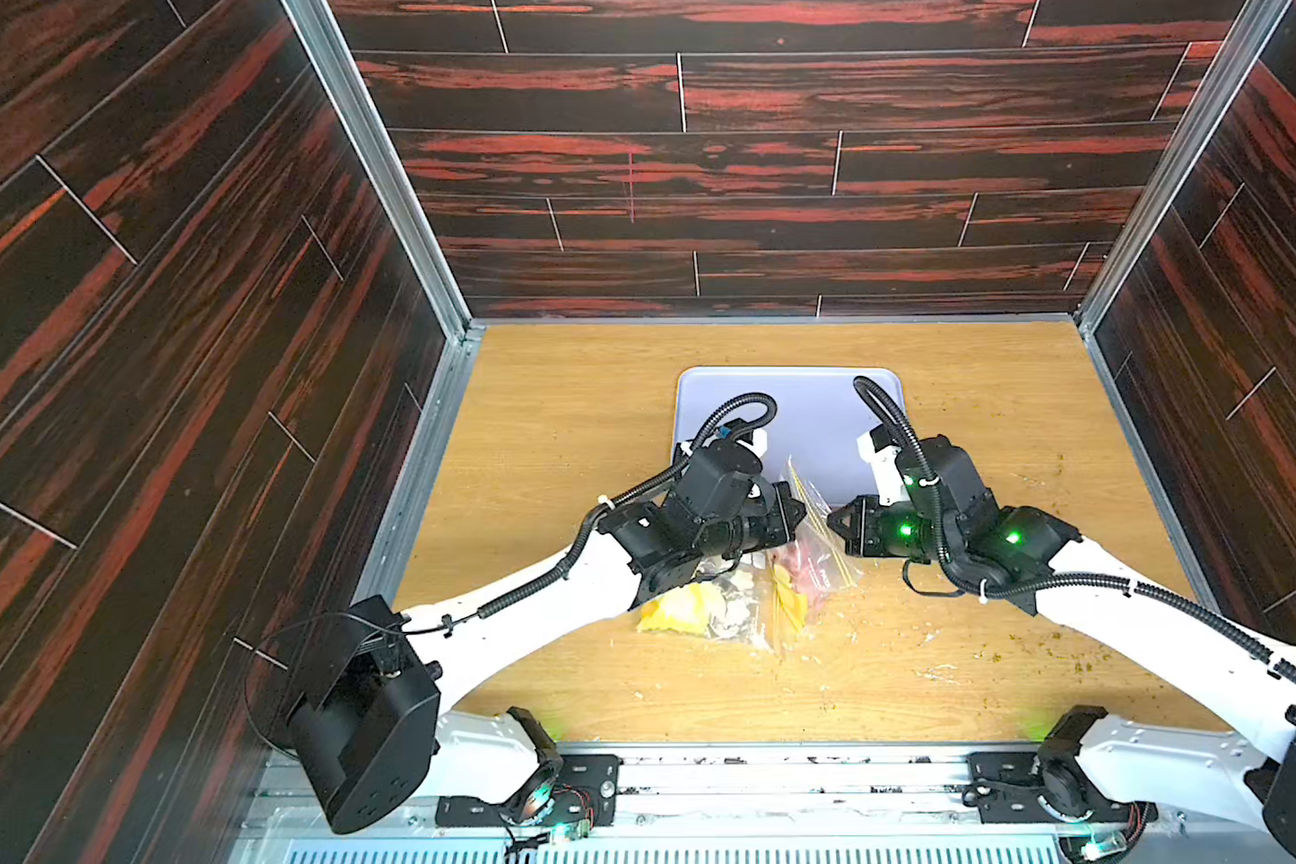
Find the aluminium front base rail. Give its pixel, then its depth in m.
(686, 803), 0.757 m
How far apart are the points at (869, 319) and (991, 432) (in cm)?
30.9
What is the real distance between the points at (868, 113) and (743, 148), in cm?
18.5
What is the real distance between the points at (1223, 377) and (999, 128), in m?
0.46
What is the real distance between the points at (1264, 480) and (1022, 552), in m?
0.51
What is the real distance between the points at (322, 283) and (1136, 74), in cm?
113.1
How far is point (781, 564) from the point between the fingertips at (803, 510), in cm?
9.0
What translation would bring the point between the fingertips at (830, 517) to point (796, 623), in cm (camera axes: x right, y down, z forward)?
-3.7, 15.0, 5.7
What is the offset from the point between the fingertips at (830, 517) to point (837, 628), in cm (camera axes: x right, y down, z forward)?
1.7, 16.1, 6.7
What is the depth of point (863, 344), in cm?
118.2
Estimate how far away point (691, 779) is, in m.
0.78
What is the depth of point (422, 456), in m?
1.08
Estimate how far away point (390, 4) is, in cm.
81.9
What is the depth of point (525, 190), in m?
1.01
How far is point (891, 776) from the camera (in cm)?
78.9
